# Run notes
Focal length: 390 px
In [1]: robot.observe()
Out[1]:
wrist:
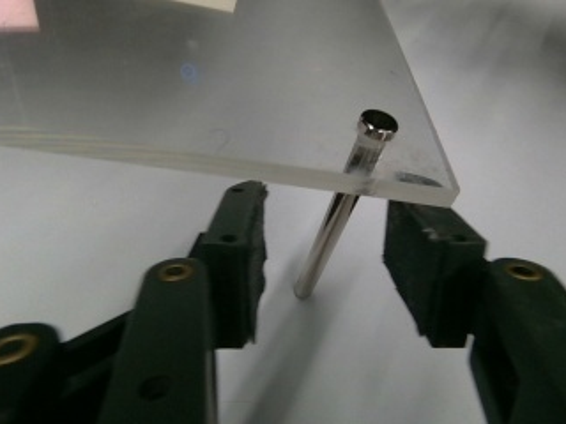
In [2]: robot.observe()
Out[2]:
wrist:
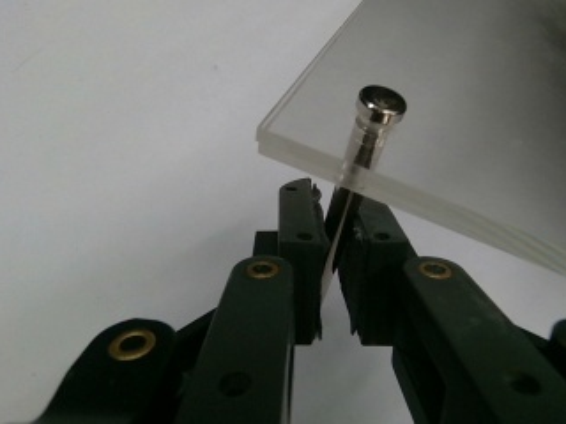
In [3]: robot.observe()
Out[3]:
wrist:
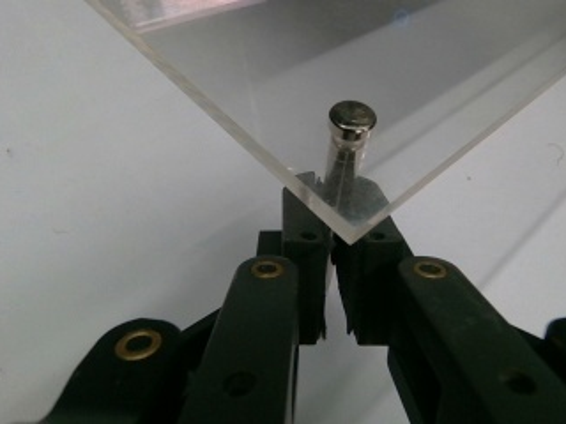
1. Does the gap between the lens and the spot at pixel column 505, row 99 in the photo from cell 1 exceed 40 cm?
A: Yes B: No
B
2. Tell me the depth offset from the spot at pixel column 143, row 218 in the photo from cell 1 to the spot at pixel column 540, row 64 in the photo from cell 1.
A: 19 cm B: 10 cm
B
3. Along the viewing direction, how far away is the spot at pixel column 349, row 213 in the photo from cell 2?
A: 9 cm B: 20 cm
A
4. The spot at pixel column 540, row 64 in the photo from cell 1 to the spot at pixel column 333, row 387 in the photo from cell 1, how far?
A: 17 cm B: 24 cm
B
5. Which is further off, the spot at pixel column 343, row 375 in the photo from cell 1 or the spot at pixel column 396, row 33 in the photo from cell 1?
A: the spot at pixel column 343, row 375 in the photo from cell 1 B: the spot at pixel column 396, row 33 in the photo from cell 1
B
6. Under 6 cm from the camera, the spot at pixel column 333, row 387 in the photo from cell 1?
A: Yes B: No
B
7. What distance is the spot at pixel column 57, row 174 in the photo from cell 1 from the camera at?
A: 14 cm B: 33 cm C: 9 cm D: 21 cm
A
